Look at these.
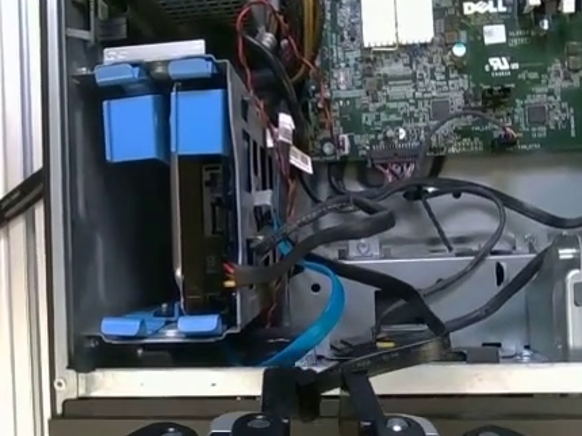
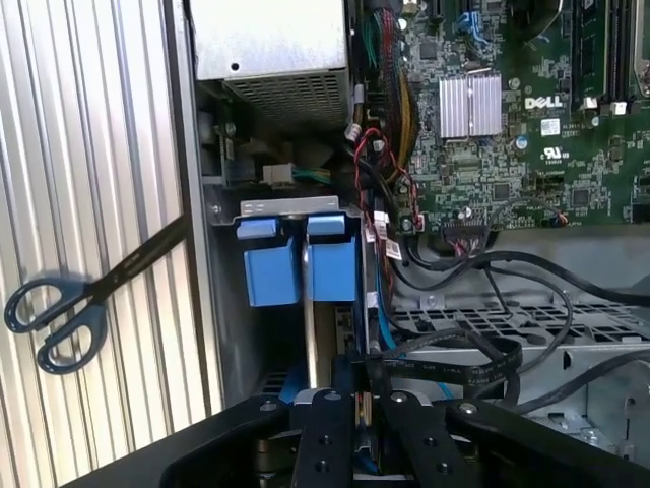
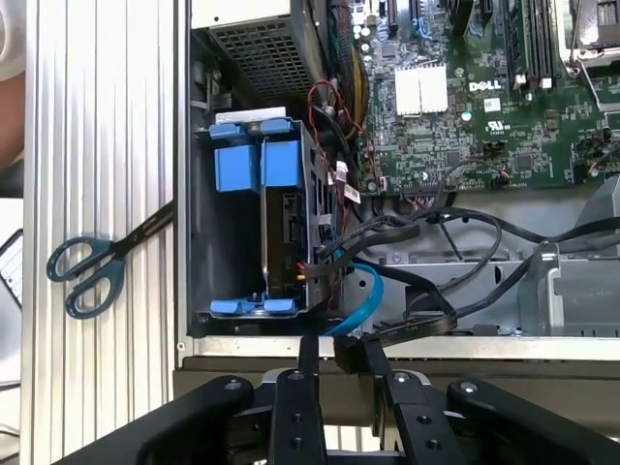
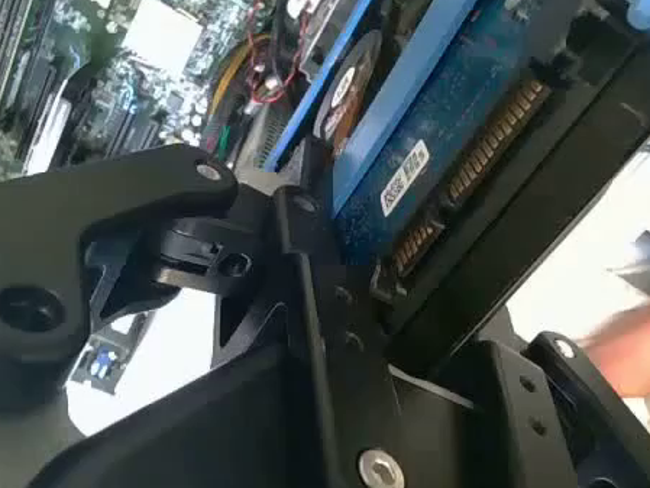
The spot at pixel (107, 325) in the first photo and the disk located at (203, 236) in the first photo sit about 52 millimetres from each other.
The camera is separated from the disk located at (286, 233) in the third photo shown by 227 millimetres.
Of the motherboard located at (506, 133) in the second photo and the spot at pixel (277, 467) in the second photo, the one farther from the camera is the motherboard located at (506, 133) in the second photo.
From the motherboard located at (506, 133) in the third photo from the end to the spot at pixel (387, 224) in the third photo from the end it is 123 millimetres.
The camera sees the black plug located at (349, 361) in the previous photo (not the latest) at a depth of 155 millimetres.
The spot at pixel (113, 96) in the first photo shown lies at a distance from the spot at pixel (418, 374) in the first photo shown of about 167 millimetres.
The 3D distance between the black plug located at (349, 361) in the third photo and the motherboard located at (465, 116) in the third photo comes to 265 millimetres.
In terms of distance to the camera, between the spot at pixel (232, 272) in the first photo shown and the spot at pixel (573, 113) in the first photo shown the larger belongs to the spot at pixel (573, 113) in the first photo shown.
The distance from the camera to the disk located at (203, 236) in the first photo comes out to 222 millimetres.
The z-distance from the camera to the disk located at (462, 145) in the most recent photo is 101 millimetres.
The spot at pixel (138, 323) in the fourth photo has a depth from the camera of 442 millimetres.
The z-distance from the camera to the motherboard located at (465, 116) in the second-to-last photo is 333 millimetres.
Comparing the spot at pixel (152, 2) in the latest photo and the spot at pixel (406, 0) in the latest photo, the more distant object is the spot at pixel (152, 2) in the latest photo.
